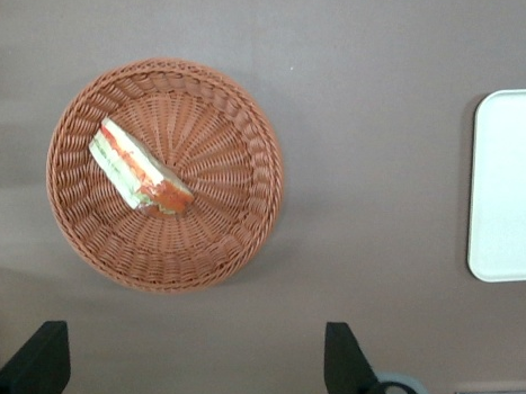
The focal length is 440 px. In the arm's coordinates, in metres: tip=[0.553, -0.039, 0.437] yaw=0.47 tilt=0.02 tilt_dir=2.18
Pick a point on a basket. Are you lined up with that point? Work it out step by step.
Basket: pixel (198, 122)
Spot straight below the gripper: (222, 182)
Gap right in the image ~ -0.030 m
Gap up in the image ~ 0.079 m
Image right, in the arm's axes = (cos(yaw), sin(yaw)) = (cos(0.47), sin(0.47)) = (0.892, 0.453)
Image up, in the arm's axes = (-sin(yaw), cos(yaw)) = (-0.453, 0.892)
Move = gap right * image right + gap up * image up = -0.030 * (0.892, 0.453) + 0.079 * (-0.453, 0.892) = (-0.063, 0.057) m
Target = tip + move = (0.553, -0.039) + (-0.063, 0.057) = (0.490, 0.018) m
Length of the move = sqrt((-0.063)**2 + 0.057**2) = 0.085 m
Lined up (within 0.02 m)? 0.085 >= 0.02, so no
